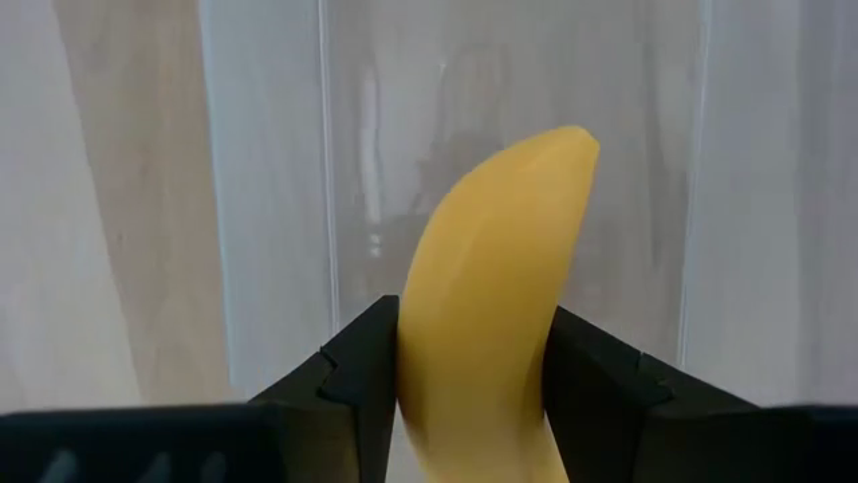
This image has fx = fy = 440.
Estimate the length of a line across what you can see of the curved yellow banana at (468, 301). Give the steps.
True size ~ 2.7 cm
Edges: (404, 295), (554, 309)
Size in pixels = sqrt((554 - 404)**2 + (309 - 295)**2) = 151 px
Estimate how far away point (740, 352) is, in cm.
13.8
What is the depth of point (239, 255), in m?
0.14
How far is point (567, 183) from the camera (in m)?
0.07
